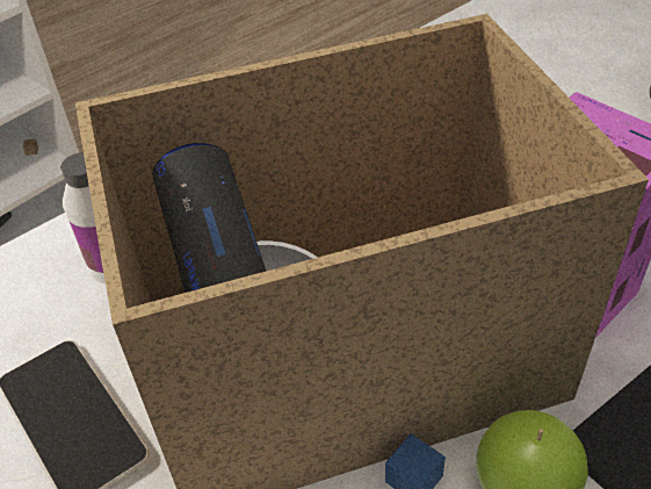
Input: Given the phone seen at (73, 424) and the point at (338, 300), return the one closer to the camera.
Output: the point at (338, 300)
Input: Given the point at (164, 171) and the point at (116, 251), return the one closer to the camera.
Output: the point at (116, 251)
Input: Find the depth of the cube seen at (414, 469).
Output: 20.4 in
